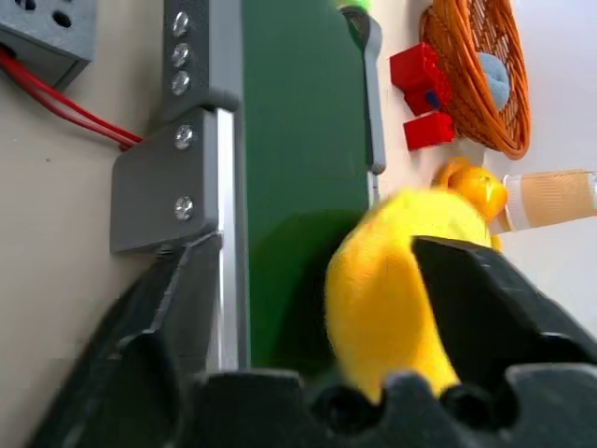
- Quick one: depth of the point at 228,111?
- 11.3 cm.
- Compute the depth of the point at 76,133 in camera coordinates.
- 13.7 cm.
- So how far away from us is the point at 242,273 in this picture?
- 10.8 cm.
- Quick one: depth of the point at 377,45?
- 19.8 cm.
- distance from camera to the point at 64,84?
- 12.8 cm.
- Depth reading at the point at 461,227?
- 13.3 cm.
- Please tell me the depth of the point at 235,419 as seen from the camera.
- 4.7 cm.
